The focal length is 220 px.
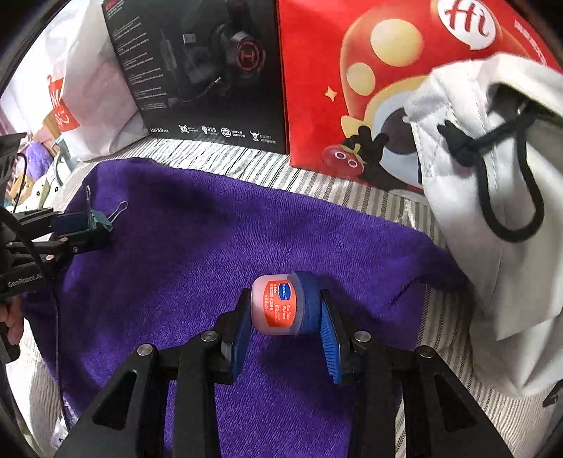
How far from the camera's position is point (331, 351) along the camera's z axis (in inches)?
3.09

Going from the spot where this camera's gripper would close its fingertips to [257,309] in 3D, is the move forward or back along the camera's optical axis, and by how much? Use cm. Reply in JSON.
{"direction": "back", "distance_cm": 2.2}

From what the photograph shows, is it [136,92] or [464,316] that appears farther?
[136,92]

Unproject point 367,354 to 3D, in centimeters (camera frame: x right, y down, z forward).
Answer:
(2.9, 4.1, 6.6)

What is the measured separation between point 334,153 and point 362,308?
0.110m

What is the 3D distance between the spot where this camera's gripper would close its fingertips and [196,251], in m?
0.073

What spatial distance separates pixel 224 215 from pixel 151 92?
188 mm

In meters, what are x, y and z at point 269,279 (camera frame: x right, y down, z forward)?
(-0.009, 0.022, 0.117)

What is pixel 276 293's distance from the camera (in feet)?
0.363

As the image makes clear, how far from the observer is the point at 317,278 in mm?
130

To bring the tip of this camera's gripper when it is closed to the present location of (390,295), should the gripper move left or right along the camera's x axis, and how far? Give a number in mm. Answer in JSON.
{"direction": "right", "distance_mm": 57}

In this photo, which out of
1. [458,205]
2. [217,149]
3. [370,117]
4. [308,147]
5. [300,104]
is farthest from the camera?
[217,149]

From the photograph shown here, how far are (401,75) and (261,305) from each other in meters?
0.144

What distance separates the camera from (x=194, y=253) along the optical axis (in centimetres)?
14.6

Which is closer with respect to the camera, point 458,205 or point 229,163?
point 458,205

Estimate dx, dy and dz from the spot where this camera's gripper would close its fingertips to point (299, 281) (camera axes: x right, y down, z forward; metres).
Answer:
(0.006, -0.014, -0.015)

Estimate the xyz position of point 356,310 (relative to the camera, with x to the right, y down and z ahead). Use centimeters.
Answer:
(4.2, 4.2, 11.9)

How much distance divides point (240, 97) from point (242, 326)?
0.174m

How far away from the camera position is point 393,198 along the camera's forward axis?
16.5cm

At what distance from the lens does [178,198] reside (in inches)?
6.06

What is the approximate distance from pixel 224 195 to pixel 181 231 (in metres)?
0.050

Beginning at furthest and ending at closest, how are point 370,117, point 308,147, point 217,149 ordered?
point 217,149 → point 308,147 → point 370,117

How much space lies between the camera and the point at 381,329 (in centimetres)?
10.8

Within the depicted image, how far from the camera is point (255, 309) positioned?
10.8 cm

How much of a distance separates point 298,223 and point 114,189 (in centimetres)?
20.2

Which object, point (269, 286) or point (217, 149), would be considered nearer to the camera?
point (269, 286)

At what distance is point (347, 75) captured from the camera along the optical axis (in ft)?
0.311
